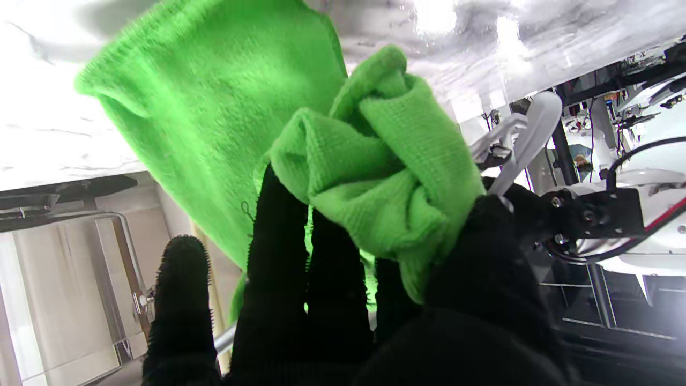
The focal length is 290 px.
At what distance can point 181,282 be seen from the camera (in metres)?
0.100

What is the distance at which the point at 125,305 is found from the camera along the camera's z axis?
441mm

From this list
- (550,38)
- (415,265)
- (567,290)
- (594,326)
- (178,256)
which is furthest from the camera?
(567,290)

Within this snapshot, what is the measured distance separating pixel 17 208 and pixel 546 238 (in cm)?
66.1

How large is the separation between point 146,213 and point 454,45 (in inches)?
20.37

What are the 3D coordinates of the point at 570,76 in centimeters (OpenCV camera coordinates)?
(57.7, -29.5, 70.8)

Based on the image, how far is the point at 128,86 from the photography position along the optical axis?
0.142 m

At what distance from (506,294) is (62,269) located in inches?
21.99

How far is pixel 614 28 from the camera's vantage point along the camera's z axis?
427mm

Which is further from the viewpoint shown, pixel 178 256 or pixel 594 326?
pixel 594 326

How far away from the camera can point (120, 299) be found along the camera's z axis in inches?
17.29

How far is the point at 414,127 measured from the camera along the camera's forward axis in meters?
0.080

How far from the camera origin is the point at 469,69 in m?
0.432

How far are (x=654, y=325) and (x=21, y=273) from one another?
4.518m

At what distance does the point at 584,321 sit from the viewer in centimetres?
341.7

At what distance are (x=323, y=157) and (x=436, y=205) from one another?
3.2 centimetres

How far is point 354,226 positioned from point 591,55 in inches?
29.36

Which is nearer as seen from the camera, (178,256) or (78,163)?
(178,256)

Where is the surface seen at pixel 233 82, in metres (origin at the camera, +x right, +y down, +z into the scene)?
(-0.055, -0.063, 0.159)

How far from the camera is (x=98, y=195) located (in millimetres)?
458

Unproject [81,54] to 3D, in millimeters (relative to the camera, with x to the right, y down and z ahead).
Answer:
(-153, -86, 174)

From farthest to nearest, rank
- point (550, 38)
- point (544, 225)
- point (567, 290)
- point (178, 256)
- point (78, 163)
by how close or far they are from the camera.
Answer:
point (567, 290)
point (550, 38)
point (78, 163)
point (544, 225)
point (178, 256)

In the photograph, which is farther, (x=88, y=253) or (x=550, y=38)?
(x=88, y=253)
